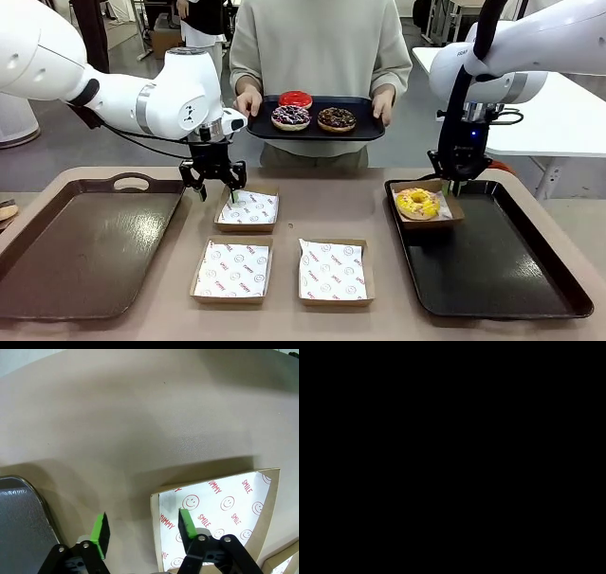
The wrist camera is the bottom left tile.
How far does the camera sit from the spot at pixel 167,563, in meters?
0.188 meters

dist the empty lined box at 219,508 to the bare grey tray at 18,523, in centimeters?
23.8 centimeters

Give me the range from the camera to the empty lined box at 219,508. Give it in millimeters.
172 millimeters

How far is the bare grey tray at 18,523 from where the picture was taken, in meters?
0.156 meters

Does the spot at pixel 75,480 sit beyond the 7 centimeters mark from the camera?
yes

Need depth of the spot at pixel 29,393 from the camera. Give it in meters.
0.125 meters

